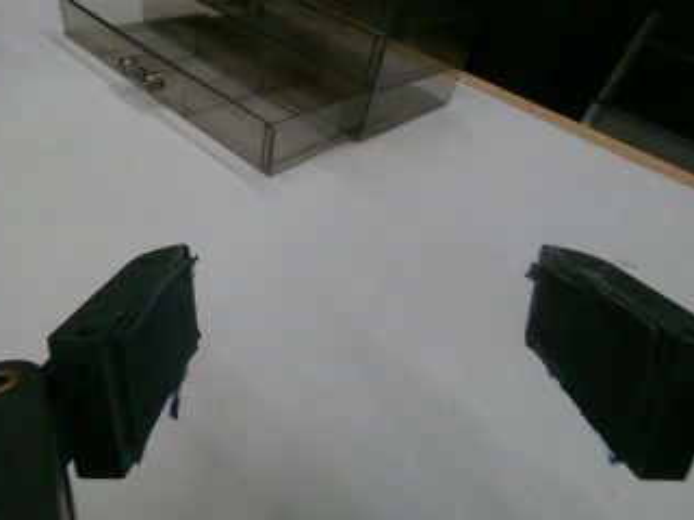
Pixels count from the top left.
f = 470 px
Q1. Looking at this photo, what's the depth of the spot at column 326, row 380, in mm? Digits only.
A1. 169

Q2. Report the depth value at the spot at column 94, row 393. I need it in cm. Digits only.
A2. 6.2

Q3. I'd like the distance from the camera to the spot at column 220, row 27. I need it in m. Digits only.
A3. 0.336

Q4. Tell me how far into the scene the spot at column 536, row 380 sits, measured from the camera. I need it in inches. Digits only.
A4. 7.6

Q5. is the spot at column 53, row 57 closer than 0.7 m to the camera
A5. yes

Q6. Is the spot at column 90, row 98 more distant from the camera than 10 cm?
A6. yes

